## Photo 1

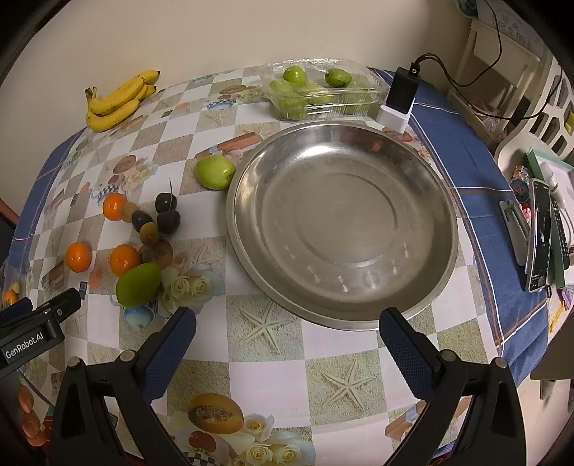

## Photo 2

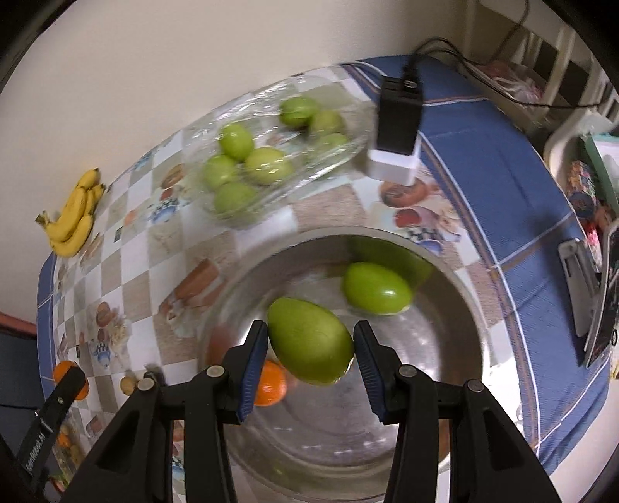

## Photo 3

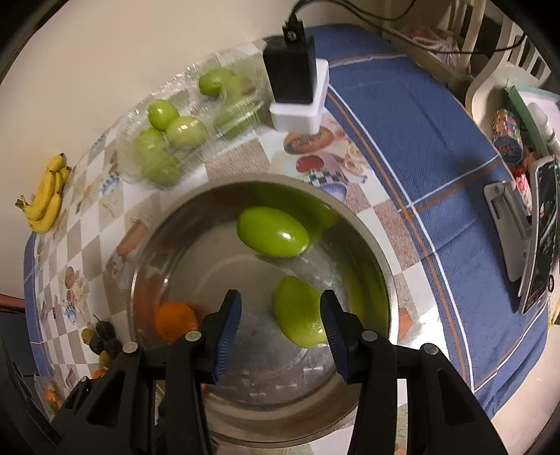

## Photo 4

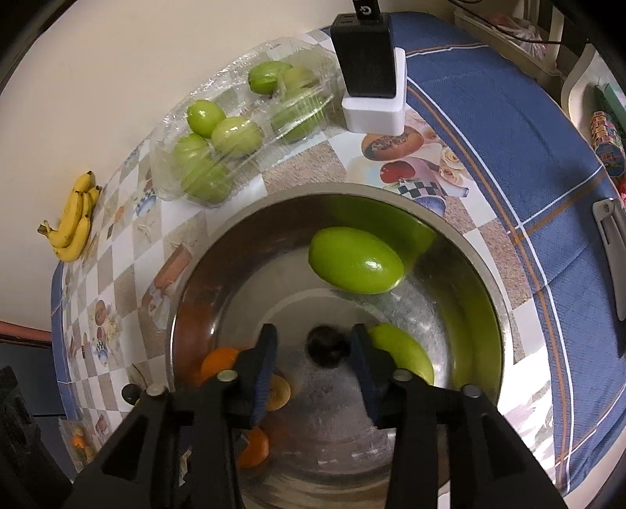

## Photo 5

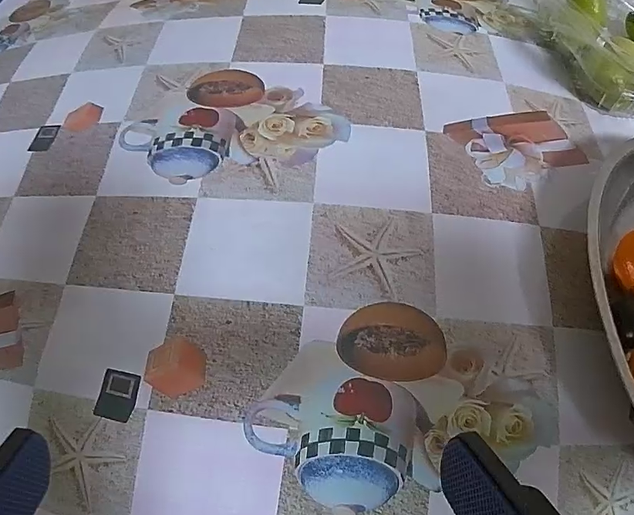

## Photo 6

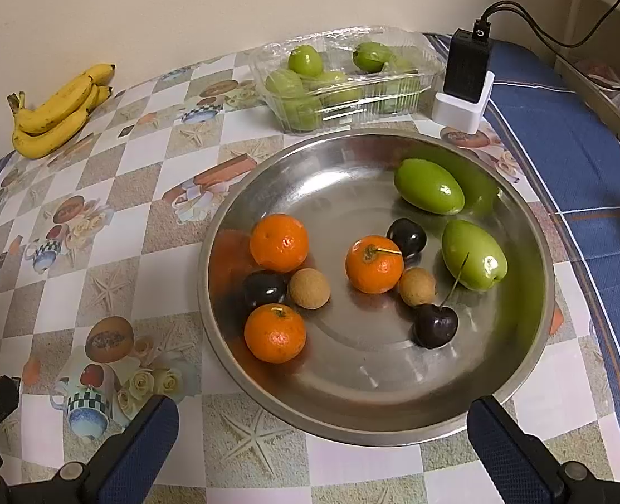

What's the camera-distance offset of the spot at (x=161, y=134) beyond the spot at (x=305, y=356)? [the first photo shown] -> 12.6 centimetres
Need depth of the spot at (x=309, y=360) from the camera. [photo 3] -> 16.1 centimetres
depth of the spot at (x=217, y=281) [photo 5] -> 24.1 centimetres
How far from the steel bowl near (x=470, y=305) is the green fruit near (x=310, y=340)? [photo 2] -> 12.6 centimetres
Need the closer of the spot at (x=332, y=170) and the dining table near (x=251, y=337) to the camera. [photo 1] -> The dining table near (x=251, y=337)
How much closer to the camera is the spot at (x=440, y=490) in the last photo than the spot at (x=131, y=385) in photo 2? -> 5.4 centimetres
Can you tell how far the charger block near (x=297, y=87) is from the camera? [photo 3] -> 15.6 centimetres
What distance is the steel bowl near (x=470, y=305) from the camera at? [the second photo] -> 14.6 centimetres
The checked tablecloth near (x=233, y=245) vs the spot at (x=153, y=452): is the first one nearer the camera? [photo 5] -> No
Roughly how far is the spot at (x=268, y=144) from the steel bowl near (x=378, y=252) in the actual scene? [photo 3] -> 15.5 centimetres
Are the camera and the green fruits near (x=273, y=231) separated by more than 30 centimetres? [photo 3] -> No
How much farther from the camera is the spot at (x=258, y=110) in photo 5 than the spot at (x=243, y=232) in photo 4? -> 13.8 centimetres
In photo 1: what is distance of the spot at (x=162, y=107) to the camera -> 34.1 centimetres
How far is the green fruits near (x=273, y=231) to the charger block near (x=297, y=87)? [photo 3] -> 13.2 centimetres
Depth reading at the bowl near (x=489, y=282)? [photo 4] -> 10.1 centimetres
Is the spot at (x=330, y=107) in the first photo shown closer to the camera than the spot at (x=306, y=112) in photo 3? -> No
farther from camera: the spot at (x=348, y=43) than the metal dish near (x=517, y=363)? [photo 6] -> Yes
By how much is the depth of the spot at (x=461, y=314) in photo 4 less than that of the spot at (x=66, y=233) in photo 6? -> 19.0 centimetres
